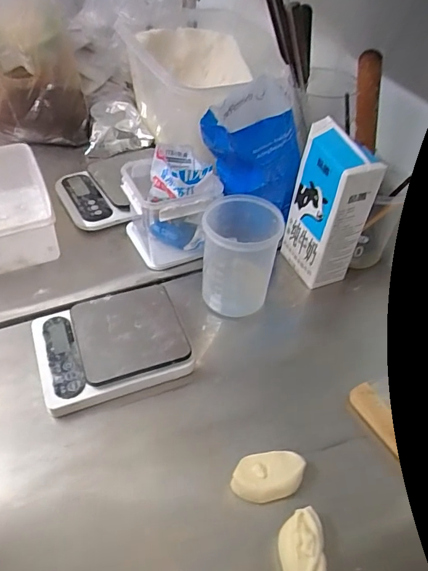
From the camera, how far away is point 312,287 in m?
0.66

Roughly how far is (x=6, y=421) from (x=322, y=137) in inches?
19.64

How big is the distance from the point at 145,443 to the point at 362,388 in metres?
0.26

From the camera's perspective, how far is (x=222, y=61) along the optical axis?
88.2 cm

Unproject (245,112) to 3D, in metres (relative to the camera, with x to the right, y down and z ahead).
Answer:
(0.046, -0.254, 0.663)

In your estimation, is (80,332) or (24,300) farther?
(24,300)

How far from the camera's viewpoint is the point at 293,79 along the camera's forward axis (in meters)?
0.63

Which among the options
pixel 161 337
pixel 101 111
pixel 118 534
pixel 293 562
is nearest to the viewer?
pixel 293 562

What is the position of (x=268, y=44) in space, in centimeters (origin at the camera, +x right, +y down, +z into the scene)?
(10.3, -45.6, 85.4)

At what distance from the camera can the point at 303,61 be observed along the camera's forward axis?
628mm

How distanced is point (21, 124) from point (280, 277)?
0.55m

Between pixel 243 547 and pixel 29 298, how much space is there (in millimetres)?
400

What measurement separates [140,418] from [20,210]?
1.426ft

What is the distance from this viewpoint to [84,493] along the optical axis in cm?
44.7

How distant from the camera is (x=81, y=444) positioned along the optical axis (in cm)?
48.1

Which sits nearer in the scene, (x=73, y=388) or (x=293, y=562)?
(x=293, y=562)

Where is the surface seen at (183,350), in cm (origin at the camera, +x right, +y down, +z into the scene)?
(-3.6, 7.6, 52.9)

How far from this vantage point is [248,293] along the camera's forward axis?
0.59 metres

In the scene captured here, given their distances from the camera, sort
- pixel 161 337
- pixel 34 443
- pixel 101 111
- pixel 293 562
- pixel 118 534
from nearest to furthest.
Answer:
pixel 293 562 → pixel 118 534 → pixel 34 443 → pixel 161 337 → pixel 101 111

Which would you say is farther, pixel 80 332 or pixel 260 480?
pixel 80 332

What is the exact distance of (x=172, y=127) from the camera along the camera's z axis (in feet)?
2.74

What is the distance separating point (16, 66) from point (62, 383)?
1.868ft

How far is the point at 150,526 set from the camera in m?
0.44
